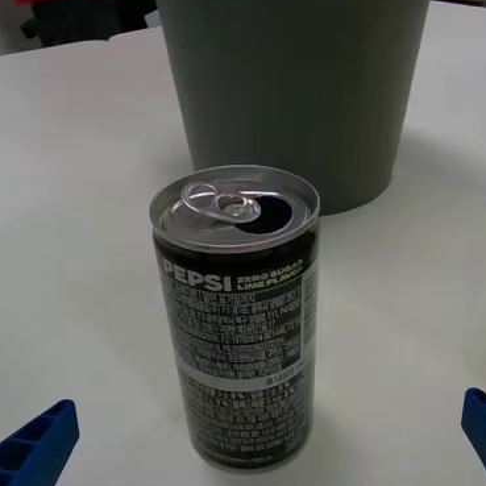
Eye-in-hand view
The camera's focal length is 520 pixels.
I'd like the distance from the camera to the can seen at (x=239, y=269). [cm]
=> It's 14.3 cm away.
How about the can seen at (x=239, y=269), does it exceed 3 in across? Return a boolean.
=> False
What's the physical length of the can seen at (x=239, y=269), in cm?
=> Roughly 11.1 cm at its longest.
